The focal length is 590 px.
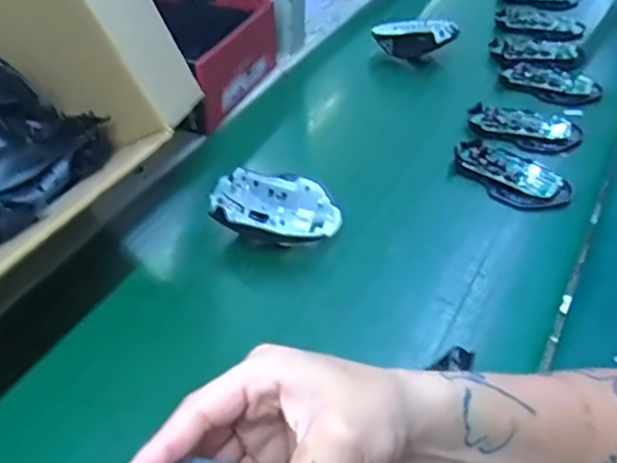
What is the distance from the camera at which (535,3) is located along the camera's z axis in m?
0.924

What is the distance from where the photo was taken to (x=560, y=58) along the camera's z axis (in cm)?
80.4

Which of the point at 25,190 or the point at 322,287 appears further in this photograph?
the point at 322,287

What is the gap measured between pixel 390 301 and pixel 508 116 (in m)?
0.297

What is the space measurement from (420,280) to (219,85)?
0.315 m

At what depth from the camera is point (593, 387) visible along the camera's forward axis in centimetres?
33.4

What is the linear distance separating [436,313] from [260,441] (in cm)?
24.5

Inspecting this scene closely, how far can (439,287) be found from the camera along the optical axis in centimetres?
51.2

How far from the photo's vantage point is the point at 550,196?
1.962ft

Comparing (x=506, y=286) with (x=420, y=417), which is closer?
(x=420, y=417)

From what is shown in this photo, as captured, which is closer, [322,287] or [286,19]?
[322,287]

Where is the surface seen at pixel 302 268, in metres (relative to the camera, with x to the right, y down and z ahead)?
(-0.006, 0.034, 0.545)

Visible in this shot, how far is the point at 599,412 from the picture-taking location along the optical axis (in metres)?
0.319

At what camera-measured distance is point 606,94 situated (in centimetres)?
74.6

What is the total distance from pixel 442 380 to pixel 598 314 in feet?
0.949

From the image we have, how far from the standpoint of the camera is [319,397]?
0.257 m

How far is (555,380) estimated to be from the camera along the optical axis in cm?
33.8

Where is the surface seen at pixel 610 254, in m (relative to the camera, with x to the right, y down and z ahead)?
(0.271, 0.022, 0.560)

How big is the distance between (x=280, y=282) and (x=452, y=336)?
0.517 feet

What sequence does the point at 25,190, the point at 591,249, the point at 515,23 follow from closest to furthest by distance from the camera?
the point at 25,190
the point at 591,249
the point at 515,23

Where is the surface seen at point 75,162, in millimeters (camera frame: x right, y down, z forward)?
(-190, -57, 474)

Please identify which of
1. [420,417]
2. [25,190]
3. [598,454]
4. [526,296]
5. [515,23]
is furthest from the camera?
[515,23]

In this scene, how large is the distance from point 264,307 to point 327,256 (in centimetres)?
7.8
